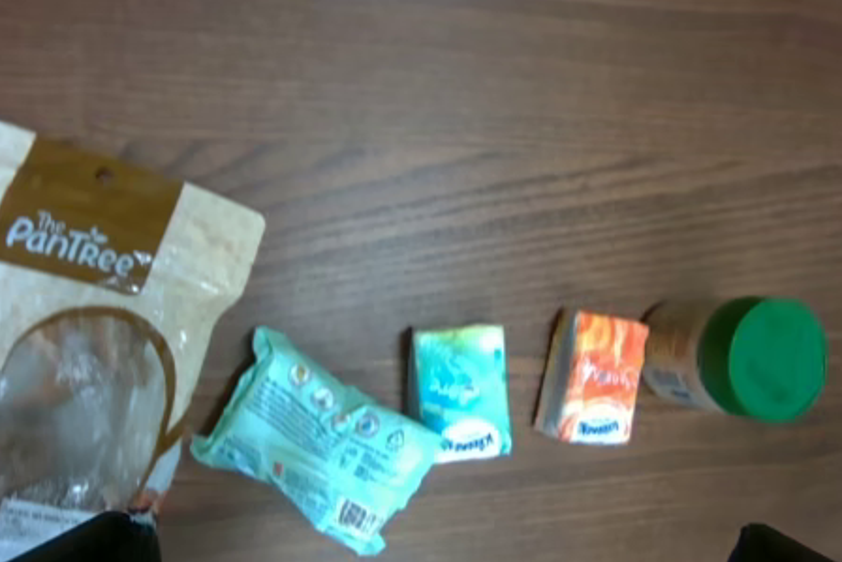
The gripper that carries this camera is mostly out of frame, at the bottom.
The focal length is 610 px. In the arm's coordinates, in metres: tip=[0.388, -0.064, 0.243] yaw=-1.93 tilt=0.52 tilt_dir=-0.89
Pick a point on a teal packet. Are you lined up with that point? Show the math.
Teal packet: pixel (307, 435)
Going straight down, the gripper lands at: (309, 395)
Gap right in the image ≈ -0.001 m
Gap up in the image ≈ -0.021 m
Image right, in the arm's axes = (cos(yaw), sin(yaw)) = (cos(-1.93), sin(-1.93)) = (-0.352, -0.936)
Image up, in the arm's axes = (-sin(yaw), cos(yaw)) = (0.936, -0.352)
Move = gap right × image right + gap up × image up = -0.001 × (-0.352, -0.936) + (-0.021) × (0.936, -0.352) = (-0.019, 0.008) m
Goal = tip + move = (0.388, -0.064) + (-0.019, 0.008) = (0.369, -0.056) m
Length of the move = √((-0.019)² + 0.008²) = 0.021 m
Lined up (within 0.02 m)? 0.021 ≥ 0.02, so no
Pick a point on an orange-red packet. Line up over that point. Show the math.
Orange-red packet: pixel (594, 359)
Going straight down, the gripper lands at: (309, 395)
Gap right in the image ≈ 0.160 m
Gap up in the image ≈ 0.017 m
Image right, in the arm's axes = (cos(yaw), sin(yaw)) = (cos(-1.93), sin(-1.93)) = (-0.352, -0.936)
Image up, in the arm's axes = (-sin(yaw), cos(yaw)) = (0.936, -0.352)
Move = gap right × image right + gap up × image up = 0.160 × (-0.352, -0.936) + 0.017 × (0.936, -0.352) = (-0.040, -0.156) m
Goal = tip + move = (0.388, -0.064) + (-0.040, -0.156) = (0.348, -0.220) m
Length of the move = √((-0.040)² + (-0.156)²) = 0.161 m
Lined up to begin with (within 0.02 m)? 0.161 ≥ 0.02, so no
